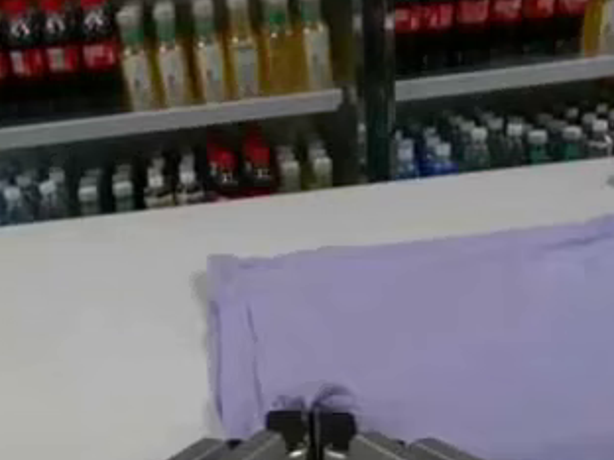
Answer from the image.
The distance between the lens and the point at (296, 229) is 52 centimeters.
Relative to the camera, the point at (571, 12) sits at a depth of 143 centimeters.
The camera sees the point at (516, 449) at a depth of 29 centimeters.
